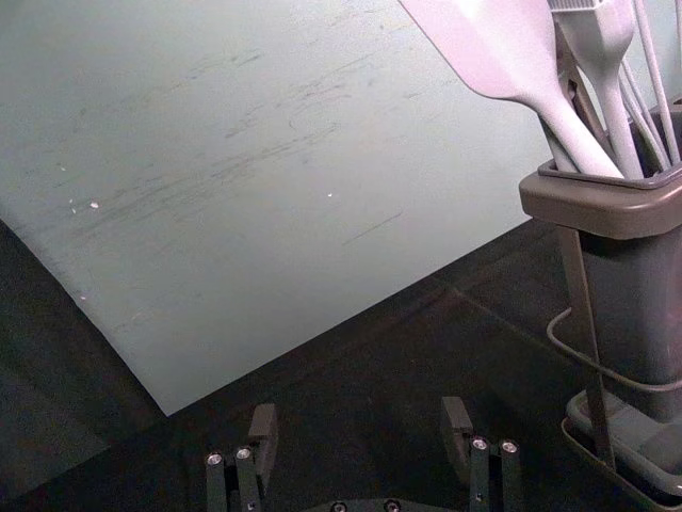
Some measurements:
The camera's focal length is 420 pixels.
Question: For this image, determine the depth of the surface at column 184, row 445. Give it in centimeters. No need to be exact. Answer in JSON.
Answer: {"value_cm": 48}

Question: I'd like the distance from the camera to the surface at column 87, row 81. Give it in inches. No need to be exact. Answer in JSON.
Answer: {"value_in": 21}

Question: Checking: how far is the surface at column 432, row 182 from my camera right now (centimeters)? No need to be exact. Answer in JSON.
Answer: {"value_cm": 77}

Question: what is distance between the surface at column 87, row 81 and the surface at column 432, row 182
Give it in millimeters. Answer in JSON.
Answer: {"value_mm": 553}

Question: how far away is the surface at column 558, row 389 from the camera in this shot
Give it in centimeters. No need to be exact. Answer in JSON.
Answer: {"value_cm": 38}

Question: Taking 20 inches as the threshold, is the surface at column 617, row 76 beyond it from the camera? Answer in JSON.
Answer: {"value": false}

